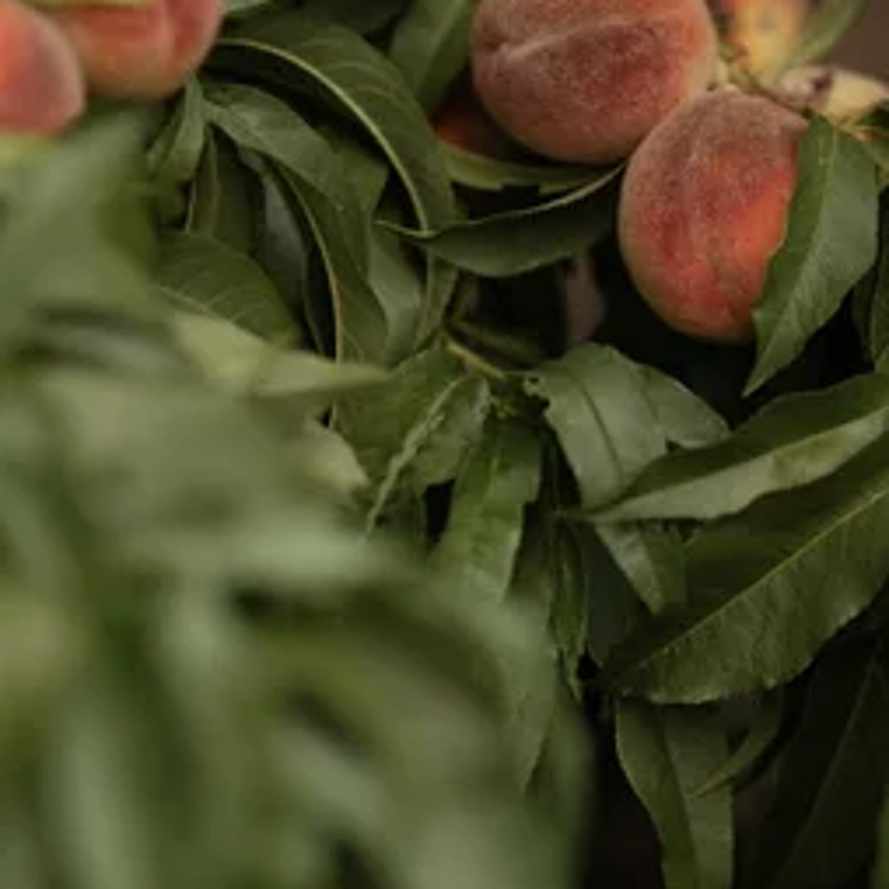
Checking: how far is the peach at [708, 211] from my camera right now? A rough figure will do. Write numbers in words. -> eighty-nine centimetres
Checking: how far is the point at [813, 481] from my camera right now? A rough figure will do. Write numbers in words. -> eighty-five centimetres
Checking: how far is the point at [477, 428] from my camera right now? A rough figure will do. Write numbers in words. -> eighty-seven centimetres
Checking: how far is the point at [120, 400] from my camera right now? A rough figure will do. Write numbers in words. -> sixty-seven centimetres
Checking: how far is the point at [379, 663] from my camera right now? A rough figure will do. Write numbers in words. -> sixty-six centimetres
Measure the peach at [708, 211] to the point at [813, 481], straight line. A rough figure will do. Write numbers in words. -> eight centimetres
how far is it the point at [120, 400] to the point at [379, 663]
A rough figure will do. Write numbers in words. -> seven centimetres
